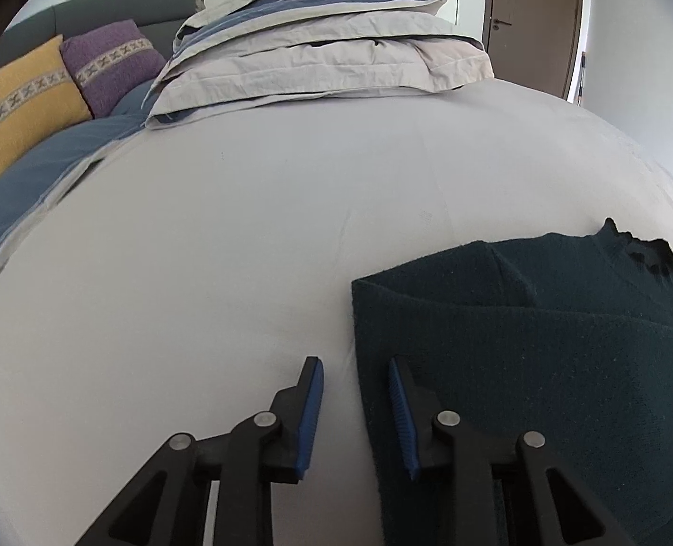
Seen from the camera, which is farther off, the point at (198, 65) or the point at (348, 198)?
point at (198, 65)
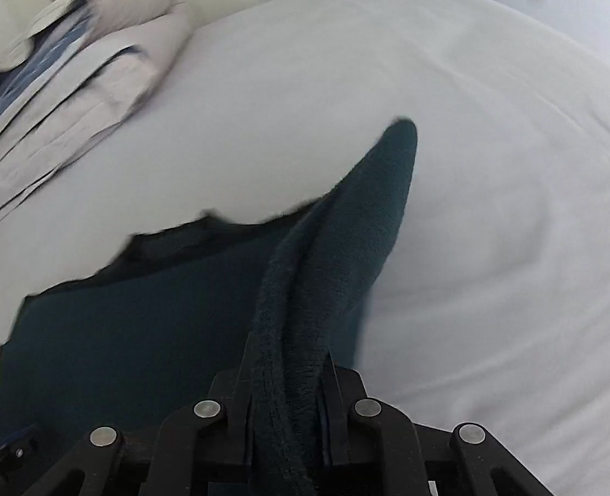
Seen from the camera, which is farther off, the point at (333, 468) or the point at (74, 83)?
point at (74, 83)
